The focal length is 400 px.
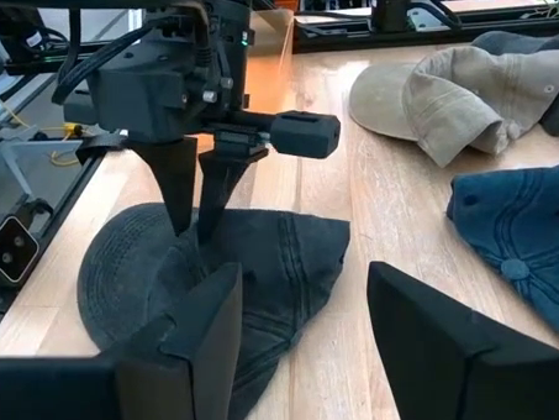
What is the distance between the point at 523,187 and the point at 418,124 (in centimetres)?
12.5

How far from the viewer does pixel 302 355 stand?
0.875ft

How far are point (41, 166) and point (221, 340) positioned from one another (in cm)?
222.3

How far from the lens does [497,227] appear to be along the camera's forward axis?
1.011 ft

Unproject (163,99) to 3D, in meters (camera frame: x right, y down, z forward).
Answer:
(-0.056, -0.053, 0.189)

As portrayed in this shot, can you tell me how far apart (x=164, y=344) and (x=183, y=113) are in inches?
6.16

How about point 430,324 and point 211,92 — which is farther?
point 211,92

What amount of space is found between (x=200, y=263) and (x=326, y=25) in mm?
503

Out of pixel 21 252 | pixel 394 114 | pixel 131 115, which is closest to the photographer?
pixel 131 115

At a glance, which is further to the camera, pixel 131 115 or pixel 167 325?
pixel 131 115

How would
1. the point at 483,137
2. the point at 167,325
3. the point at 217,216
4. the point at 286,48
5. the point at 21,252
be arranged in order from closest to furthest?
the point at 167,325
the point at 217,216
the point at 21,252
the point at 483,137
the point at 286,48

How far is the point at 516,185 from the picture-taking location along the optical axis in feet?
0.96

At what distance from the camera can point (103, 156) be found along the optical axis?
46.2cm

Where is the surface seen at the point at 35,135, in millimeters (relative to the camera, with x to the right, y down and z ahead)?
(-1325, -404, 2090)

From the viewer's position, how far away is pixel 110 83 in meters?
0.19

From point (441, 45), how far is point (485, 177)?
1.221 ft

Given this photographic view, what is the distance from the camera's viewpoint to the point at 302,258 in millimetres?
284

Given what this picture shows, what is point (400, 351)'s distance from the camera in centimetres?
8.3

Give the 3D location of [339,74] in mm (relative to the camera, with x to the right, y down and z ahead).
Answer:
(83, -187, 557)

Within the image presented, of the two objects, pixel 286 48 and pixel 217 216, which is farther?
pixel 286 48

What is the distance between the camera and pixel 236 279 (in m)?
0.09

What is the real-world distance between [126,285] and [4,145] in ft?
6.91

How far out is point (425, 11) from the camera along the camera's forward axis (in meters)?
0.61
